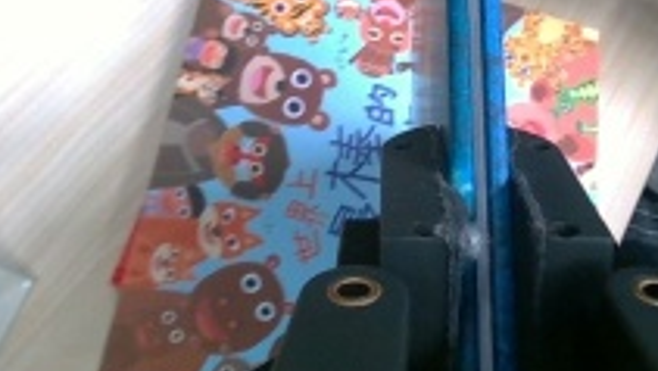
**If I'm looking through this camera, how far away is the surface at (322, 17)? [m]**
0.401

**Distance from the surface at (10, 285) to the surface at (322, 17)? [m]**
0.218

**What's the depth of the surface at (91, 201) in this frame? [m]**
0.379

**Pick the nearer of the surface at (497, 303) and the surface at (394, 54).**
surface at (497, 303)

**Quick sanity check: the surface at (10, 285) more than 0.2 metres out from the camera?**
yes

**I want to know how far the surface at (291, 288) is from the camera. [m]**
0.357

